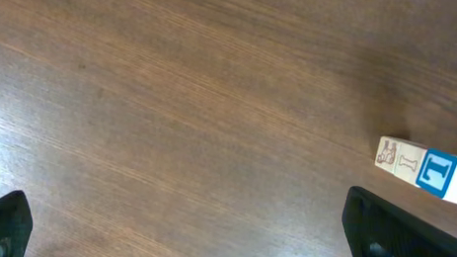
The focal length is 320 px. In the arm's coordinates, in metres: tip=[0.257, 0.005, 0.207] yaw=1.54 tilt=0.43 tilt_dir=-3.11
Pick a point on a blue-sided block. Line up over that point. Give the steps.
Blue-sided block: pixel (439, 163)
Spot straight below the gripper: (194, 122)
Gap right in the picture ~ 0.181 m
Gap up in the picture ~ -0.019 m
Picture right, in the arm's axes = (cos(yaw), sin(yaw)) = (cos(1.54), sin(1.54)) = (0.031, 1.000)
Picture up, in the arm's axes = (-sin(yaw), cos(yaw)) = (-1.000, 0.031)
Move = gap right * picture right + gap up * picture up = 0.181 * (0.031, 1.000) + (-0.019) * (-1.000, 0.031) = (0.025, 0.180) m
New position = tip + move = (0.257, 0.005) + (0.025, 0.180) = (0.282, 0.185) m
Distance to move = sqrt(0.025**2 + 0.180**2) = 0.182 m
Lined up before the move (within 0.02 m)? 0.182 >= 0.02, so no
